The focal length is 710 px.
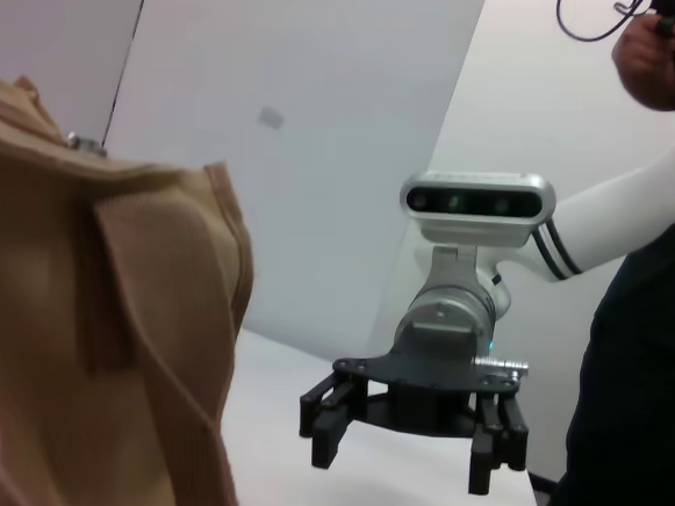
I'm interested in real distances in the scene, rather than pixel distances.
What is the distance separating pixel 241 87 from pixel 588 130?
3.034 feet

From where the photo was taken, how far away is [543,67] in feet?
5.009

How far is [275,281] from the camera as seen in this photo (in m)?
0.934

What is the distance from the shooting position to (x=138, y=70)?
0.884m

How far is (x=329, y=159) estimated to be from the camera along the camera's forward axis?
91.0cm

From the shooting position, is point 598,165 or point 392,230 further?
point 598,165

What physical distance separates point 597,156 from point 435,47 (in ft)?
2.605

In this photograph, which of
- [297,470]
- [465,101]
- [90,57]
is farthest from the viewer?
[465,101]

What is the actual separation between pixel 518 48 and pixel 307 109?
0.792m

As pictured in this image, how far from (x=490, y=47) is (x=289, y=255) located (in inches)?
32.75

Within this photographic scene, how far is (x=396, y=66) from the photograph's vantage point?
894 millimetres

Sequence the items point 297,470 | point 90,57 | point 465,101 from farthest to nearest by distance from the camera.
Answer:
point 465,101 > point 90,57 > point 297,470

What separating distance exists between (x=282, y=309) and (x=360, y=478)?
40.6 cm

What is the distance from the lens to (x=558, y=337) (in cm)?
173.2

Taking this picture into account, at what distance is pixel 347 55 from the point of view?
2.919 ft

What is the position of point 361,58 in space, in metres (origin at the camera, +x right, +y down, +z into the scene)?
(0.030, -0.243, 0.891)

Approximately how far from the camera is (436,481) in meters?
0.605

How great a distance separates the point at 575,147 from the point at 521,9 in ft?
1.030

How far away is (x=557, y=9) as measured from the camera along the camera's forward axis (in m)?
1.509

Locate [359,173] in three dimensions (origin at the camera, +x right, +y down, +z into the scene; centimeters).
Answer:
(2.8, -10.3, 91.4)

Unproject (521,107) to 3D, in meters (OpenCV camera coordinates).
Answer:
(0.393, -0.313, 1.535)

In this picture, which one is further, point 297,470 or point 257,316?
point 257,316
